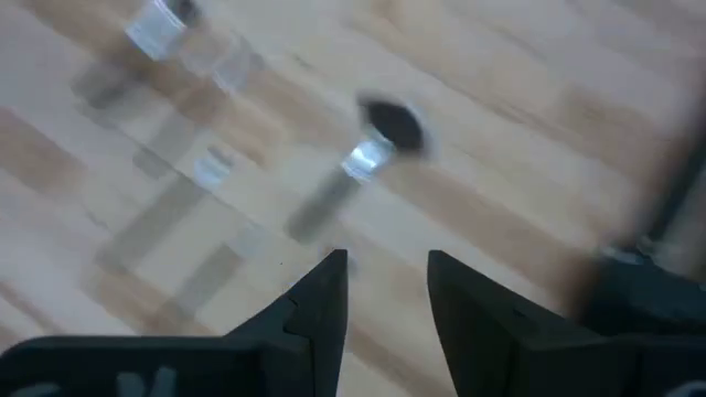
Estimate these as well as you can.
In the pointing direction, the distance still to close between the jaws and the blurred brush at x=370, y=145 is 9 in.
